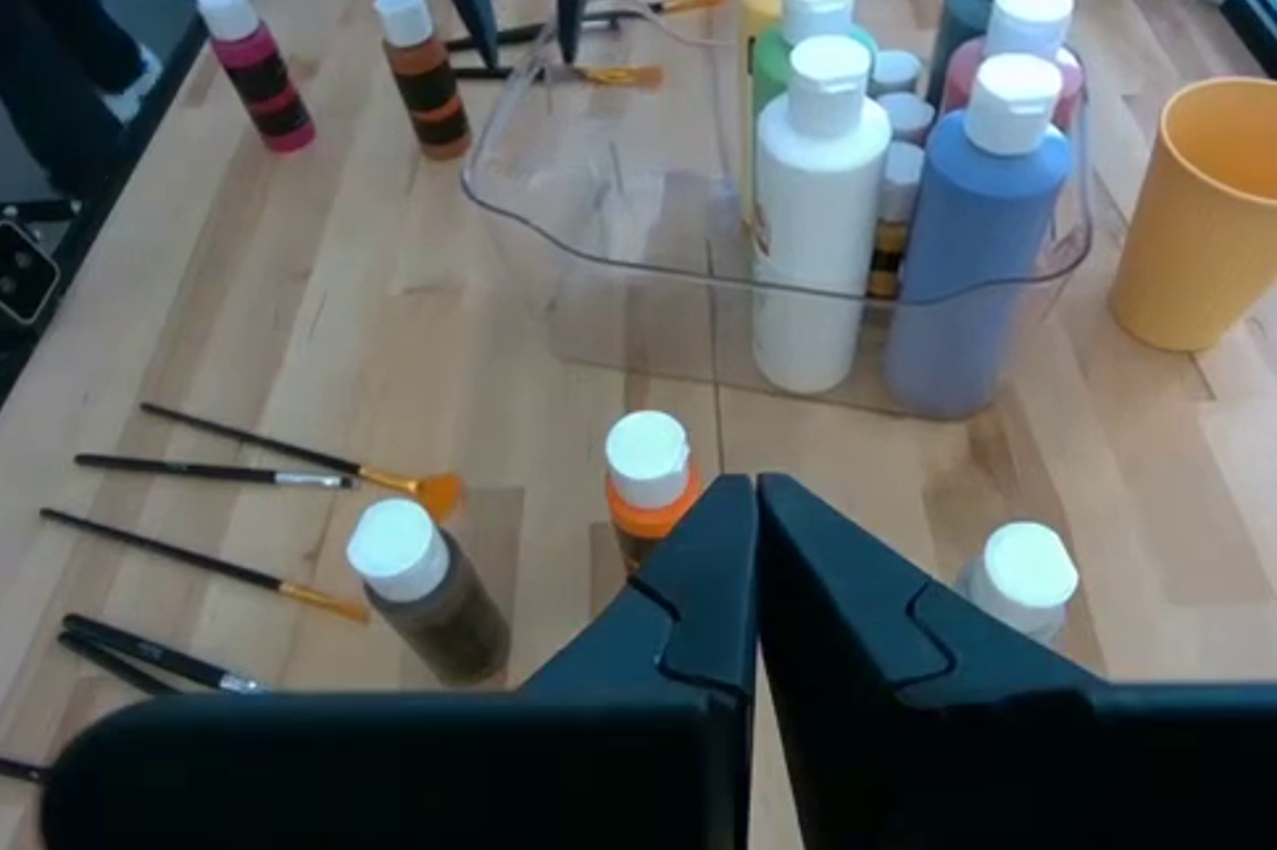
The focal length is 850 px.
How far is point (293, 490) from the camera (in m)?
0.391
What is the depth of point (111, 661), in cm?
34.2
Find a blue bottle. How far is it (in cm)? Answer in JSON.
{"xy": [999, 156], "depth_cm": 27.9}
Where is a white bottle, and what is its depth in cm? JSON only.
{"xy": [825, 127], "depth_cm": 27.8}
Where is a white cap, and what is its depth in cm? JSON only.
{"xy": [396, 548], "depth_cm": 26.1}
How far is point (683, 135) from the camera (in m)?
0.529
